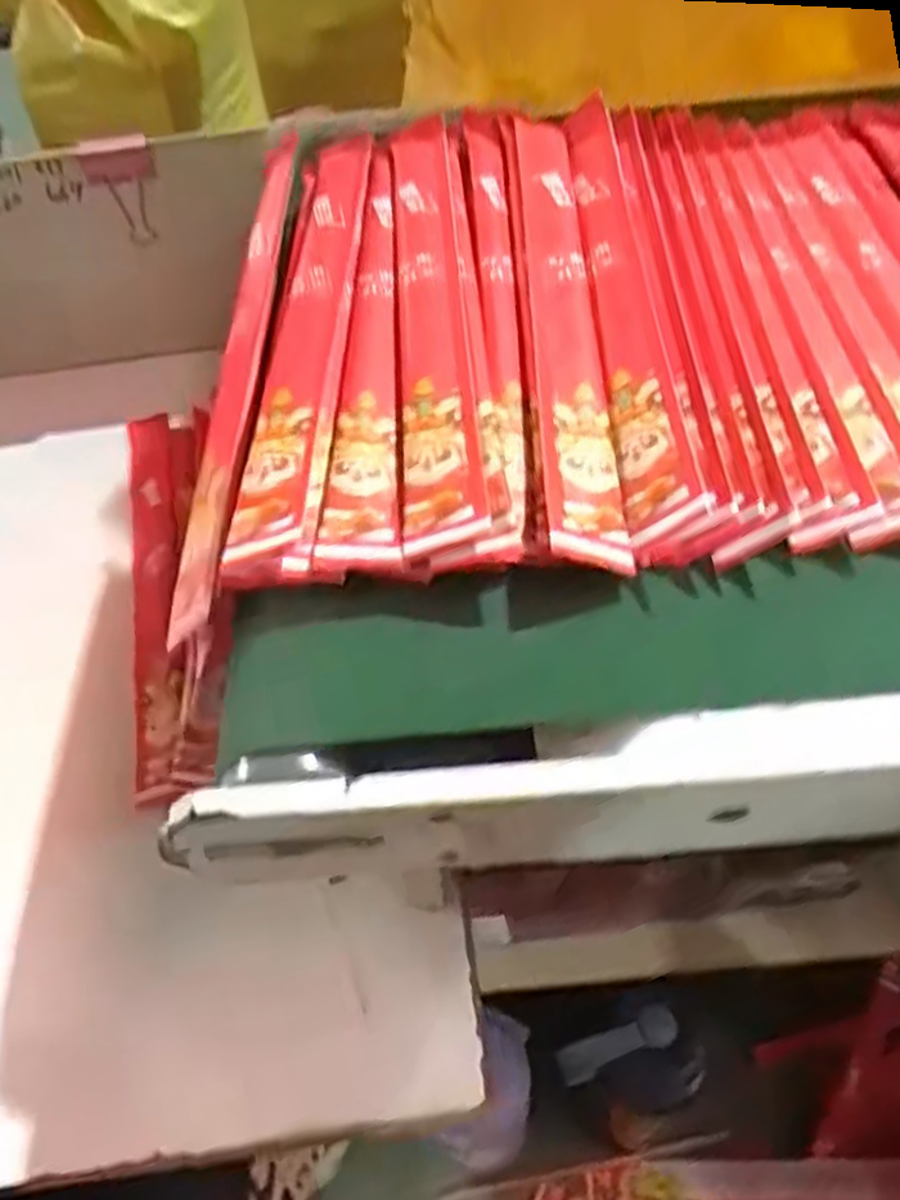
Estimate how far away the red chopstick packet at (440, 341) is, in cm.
37.0
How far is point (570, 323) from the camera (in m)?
0.35
